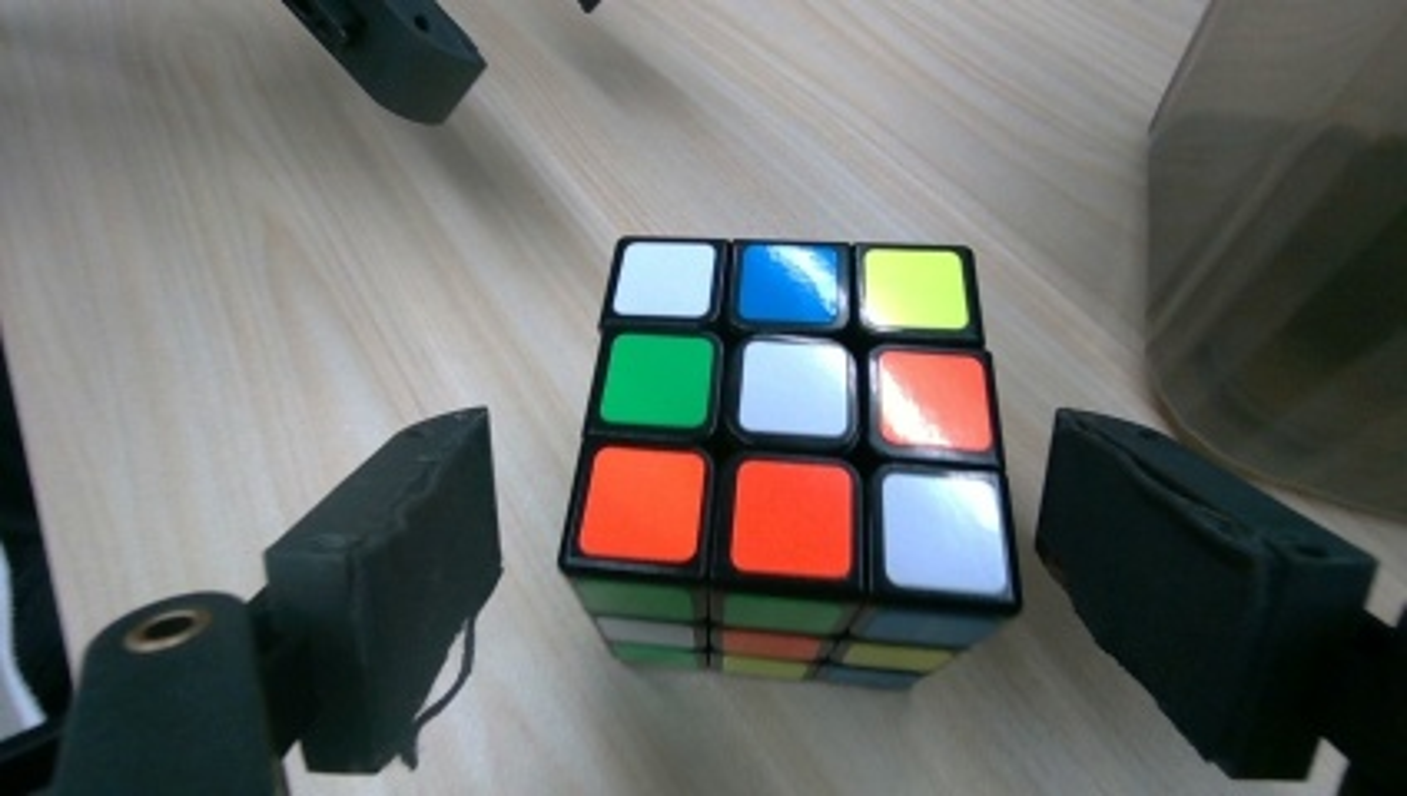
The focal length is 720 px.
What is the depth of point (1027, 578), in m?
0.141
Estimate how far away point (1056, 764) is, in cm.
12.4
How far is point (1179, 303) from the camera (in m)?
0.148
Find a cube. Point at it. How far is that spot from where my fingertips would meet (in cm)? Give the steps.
Where the fingertips would meet: pixel (759, 439), depth: about 11.2 cm
Cube: pixel (791, 449), depth: about 8.1 cm
Ahead = object depth - fingertip depth = 8.1 - 11.2 = -3.1 cm
Right of the fingertips: about 0.1 cm
Down from the fingertips: about -0.1 cm
Total distance = sqrt(ahead^2 + right^2 + down^2) = sqrt((-3.1)^2 + 0.1^2 + (-0.1)^2) = 3.1 cm
